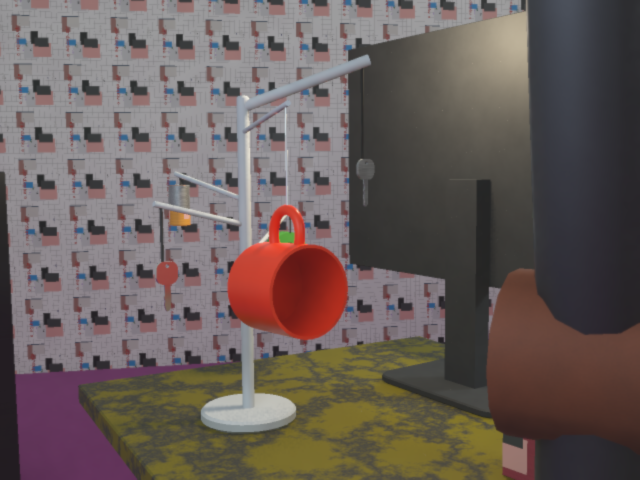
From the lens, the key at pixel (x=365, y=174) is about 87 centimetres away.
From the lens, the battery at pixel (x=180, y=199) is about 93 centimetres away.
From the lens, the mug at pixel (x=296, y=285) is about 77 centimetres away.
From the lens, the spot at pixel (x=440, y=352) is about 121 centimetres away.
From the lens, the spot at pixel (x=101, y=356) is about 394 centimetres away.
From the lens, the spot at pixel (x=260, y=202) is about 402 centimetres away.
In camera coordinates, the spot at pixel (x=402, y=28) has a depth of 407 centimetres.
